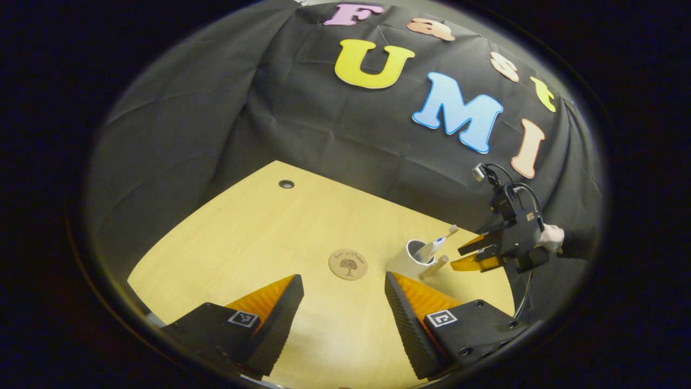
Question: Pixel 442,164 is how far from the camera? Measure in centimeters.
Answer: 71

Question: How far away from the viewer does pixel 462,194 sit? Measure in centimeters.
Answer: 73

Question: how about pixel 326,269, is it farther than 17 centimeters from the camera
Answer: Yep

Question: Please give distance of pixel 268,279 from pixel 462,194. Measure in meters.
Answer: 0.89

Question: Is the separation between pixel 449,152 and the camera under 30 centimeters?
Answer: Nope

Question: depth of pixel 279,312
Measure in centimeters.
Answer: 8

